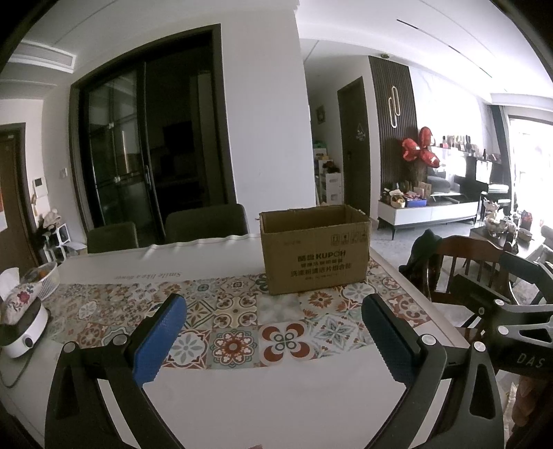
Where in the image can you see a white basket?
(48, 280)

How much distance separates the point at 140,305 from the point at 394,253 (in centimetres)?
218.2

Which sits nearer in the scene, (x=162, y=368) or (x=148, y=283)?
(x=162, y=368)

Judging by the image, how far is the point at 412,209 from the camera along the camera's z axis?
2.069 meters

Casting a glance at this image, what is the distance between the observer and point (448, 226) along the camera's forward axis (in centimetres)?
234.9

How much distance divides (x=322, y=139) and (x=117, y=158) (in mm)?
3859

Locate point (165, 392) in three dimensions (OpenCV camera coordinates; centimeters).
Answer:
(-16.9, 24.5, 23.1)

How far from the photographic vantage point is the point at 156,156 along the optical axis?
146.1 centimetres

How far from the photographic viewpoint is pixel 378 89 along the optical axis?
189.7cm

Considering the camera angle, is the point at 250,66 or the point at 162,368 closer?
the point at 162,368

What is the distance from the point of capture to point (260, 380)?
0.862 feet

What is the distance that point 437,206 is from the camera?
210.8 centimetres

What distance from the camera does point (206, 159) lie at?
5.050 feet

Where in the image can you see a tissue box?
[19,294]

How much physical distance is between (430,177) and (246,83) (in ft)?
8.459

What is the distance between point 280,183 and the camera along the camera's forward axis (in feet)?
4.992

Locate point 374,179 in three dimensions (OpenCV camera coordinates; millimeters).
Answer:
(1306, -724, 2475)

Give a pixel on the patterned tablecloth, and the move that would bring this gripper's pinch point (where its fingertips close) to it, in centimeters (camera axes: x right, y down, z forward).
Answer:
[238, 321], offset (-6.9, 13.6, 26.0)

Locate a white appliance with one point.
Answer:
[24,332]

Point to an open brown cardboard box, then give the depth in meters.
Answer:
(315, 252), 0.419 meters

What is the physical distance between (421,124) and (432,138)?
0.242 meters

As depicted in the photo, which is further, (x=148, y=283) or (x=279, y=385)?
(x=148, y=283)
